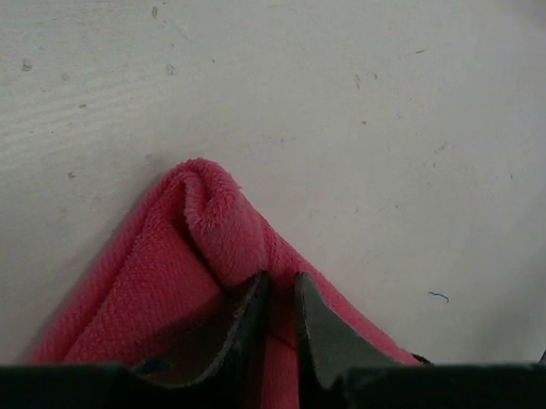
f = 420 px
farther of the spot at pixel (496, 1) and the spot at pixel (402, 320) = spot at pixel (496, 1)
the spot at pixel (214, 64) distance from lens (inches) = 6.1
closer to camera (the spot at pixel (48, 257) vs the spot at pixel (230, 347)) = spot at pixel (230, 347)
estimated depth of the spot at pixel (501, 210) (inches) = 11.7
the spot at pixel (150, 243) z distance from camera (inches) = 4.8
